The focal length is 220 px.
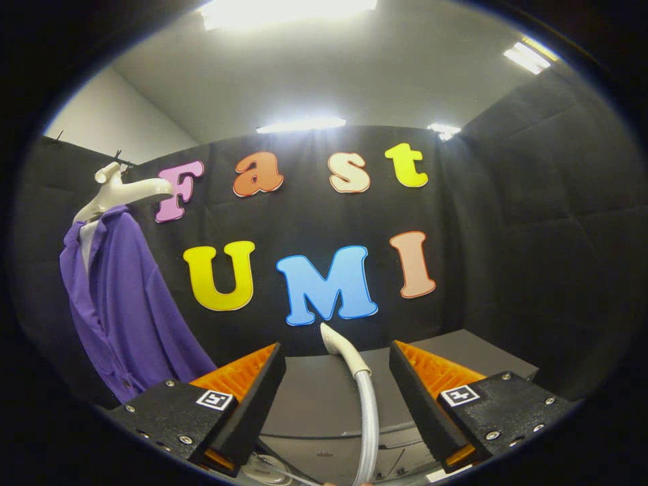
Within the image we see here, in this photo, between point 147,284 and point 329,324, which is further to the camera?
point 329,324

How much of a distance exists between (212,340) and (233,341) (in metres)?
0.095

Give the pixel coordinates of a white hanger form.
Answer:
[115, 193]

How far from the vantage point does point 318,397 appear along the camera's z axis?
312 mm

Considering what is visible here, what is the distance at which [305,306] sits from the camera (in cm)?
81.6

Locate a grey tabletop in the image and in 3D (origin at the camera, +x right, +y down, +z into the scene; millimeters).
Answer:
(476,355), at (323, 272, 327)

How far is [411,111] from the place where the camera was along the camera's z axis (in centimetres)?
232.3

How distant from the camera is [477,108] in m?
1.869

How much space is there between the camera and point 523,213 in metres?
0.520

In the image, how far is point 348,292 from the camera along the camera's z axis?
2.693 ft

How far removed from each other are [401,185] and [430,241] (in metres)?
0.297

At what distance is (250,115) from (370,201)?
278.4cm

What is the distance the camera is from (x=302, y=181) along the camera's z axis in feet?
2.953

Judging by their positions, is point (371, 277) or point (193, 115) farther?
point (193, 115)

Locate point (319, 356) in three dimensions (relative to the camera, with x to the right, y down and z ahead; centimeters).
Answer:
(-1.4, 32.6, 48.8)

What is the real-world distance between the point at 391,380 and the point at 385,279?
0.519 metres

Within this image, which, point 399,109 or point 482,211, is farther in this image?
point 399,109

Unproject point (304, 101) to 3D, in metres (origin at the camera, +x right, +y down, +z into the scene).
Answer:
(-0.276, -2.103, 2.303)

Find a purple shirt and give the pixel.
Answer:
(125, 304)

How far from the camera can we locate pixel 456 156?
0.782 m
